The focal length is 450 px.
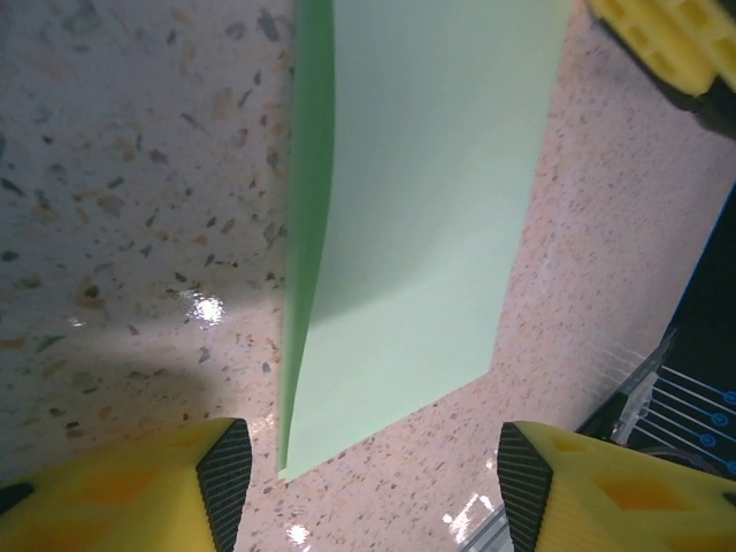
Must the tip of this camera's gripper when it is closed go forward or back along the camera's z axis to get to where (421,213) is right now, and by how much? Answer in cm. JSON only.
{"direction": "forward", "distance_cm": 2.7}

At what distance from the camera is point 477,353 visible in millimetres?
180

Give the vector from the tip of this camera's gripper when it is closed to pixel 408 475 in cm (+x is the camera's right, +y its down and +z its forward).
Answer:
(1.5, 4.6, 8.6)

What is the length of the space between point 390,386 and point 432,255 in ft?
0.15

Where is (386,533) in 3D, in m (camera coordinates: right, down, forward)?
(0.008, 0.108, 0.187)

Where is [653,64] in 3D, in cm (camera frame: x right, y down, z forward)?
(8.5, -6.2, 13.1)

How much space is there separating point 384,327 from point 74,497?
8.2 centimetres

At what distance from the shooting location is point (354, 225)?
0.343ft

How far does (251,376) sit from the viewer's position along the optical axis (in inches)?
3.94

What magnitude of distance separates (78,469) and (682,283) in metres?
0.58

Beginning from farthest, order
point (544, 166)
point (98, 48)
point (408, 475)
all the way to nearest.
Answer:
point (408, 475) → point (544, 166) → point (98, 48)

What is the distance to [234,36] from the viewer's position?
0.07 meters

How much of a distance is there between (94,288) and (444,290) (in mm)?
100

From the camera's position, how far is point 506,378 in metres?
0.22

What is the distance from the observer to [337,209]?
0.10 metres

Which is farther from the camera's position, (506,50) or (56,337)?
(506,50)

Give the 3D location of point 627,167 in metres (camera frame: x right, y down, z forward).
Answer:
(0.129, -0.054, 0.221)

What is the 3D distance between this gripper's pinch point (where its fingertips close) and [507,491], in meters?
0.03

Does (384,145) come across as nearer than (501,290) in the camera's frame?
Yes

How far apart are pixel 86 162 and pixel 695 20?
0.412 ft

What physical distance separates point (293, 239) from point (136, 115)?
0.04 metres

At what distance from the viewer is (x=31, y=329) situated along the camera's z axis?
66 mm

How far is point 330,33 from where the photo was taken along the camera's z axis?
3.19 inches

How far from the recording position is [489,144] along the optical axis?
13.0 cm

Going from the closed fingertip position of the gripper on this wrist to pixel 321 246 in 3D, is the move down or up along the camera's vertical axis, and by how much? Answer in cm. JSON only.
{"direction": "up", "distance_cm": 4.1}

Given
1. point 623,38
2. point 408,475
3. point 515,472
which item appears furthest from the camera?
point 408,475

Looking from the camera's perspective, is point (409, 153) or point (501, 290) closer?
point (409, 153)
